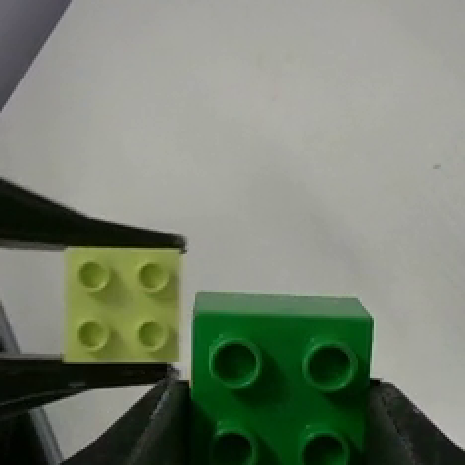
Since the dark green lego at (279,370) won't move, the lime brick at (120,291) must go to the right in the image to meet it.
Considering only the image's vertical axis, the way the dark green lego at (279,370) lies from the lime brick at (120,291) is down.
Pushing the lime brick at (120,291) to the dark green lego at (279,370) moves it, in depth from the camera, closer
